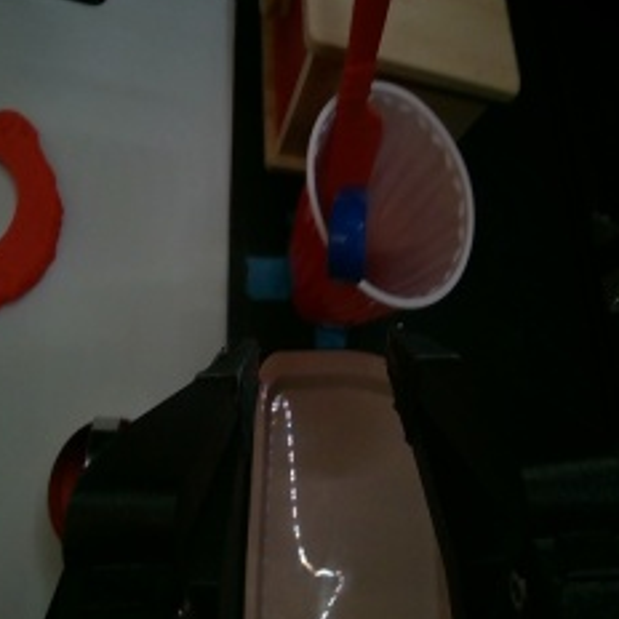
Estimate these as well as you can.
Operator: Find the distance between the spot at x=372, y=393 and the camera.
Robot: roughly 30.2 cm
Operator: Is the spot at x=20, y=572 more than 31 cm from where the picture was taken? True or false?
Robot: false
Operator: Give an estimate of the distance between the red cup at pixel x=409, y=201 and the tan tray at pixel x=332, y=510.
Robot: roughly 15.6 cm
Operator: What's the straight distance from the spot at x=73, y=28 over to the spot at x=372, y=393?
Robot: roughly 28.7 cm
